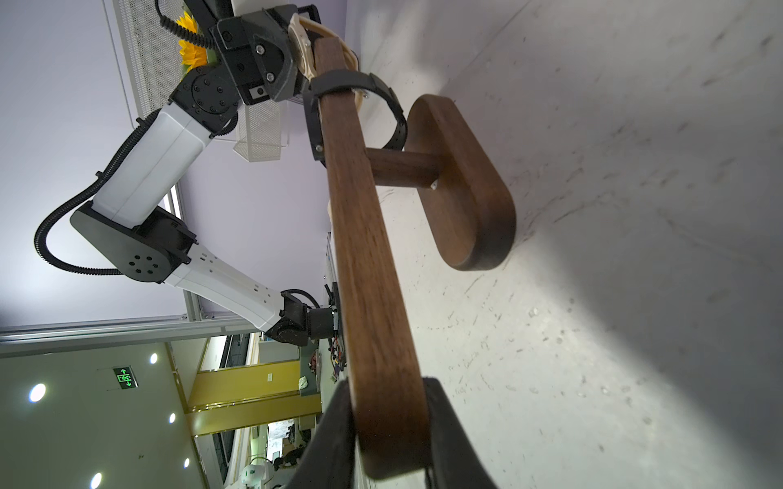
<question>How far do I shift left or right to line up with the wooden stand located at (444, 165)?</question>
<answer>Right 31 millimeters.</answer>
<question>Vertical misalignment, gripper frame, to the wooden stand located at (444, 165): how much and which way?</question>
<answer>Up 53 millimeters.</answer>
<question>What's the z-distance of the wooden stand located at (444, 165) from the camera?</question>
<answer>155 millimeters.</answer>
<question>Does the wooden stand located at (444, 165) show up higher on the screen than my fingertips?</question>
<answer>Yes.</answer>
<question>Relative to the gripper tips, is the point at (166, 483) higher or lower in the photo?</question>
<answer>Lower.</answer>
